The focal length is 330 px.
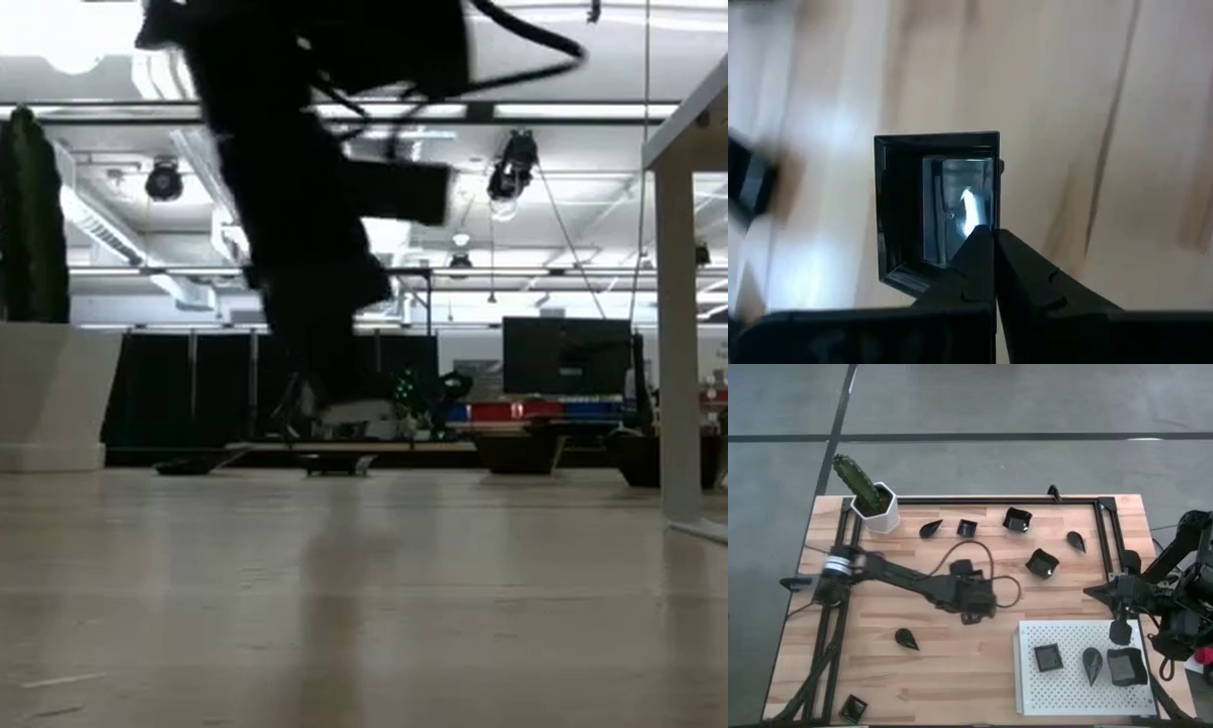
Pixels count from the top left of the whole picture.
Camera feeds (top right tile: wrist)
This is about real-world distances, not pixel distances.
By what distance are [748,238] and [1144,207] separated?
28.8cm

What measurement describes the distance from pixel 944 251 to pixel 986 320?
0.089 metres

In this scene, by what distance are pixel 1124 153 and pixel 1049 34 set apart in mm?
68

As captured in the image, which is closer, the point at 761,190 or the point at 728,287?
the point at 761,190

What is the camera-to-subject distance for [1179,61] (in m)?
0.135

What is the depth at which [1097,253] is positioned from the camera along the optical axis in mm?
148

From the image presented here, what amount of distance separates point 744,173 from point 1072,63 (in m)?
0.255

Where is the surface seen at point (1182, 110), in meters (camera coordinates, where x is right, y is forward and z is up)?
(0.087, 0.135, 0.029)

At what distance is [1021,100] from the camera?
16.5cm

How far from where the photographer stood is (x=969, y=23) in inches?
7.05

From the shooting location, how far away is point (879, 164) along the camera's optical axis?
0.119m

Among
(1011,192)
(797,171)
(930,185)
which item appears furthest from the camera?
(797,171)

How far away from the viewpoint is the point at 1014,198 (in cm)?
16.6

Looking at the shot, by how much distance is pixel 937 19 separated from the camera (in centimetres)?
18.8

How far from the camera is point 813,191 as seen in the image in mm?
232

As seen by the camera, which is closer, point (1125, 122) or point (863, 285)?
point (1125, 122)

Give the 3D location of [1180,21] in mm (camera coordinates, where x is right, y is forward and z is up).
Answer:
(87, 135, 66)
